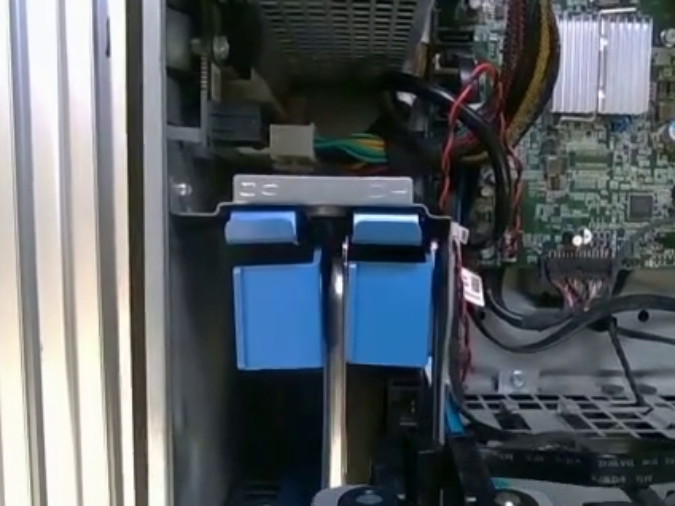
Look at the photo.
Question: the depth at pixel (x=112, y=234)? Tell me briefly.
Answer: Around 31.5 centimeters.

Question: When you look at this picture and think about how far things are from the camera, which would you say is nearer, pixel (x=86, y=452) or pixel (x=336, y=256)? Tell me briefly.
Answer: Pixel (x=336, y=256), I think.

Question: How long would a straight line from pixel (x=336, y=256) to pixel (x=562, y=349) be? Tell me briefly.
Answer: The distance is about 18.4 centimeters.

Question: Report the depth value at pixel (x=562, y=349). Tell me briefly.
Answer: That's 30.2 centimeters.

